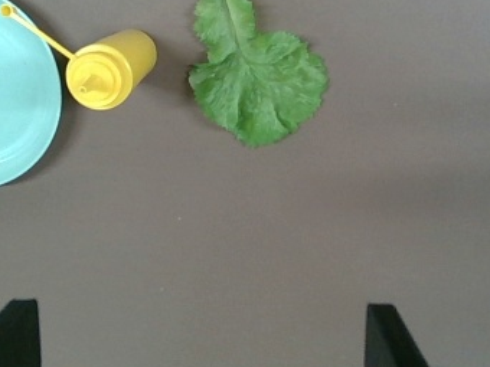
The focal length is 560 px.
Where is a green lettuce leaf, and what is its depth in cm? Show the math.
Location: (261, 85)
Opposite edges: (196, 17), (299, 124)
Size in the image = √((299 − 196)² + (124 − 17)²) = 149 px
Real size ≈ 14.1 cm
Distance = focal length × real size / size in the image = 560 × 14.1 / 149 = 53.0 cm
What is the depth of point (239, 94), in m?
0.527
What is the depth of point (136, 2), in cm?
52.1
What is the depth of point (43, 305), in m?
0.592
